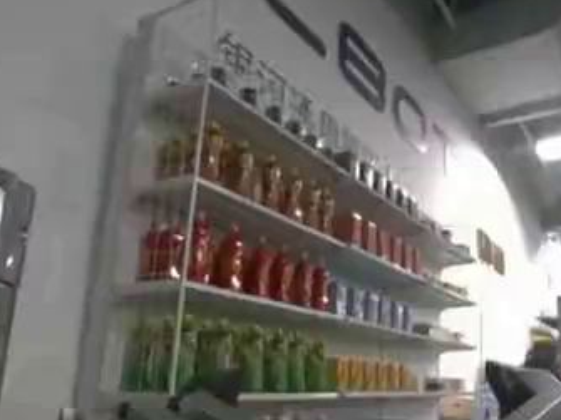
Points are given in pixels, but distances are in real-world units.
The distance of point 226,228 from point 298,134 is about 0.5 metres.
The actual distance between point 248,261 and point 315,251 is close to 0.4 metres.
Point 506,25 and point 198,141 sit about 3.7 metres from each other.
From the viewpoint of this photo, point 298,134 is 2.2 metres away.
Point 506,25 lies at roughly 4.5 metres from the camera.
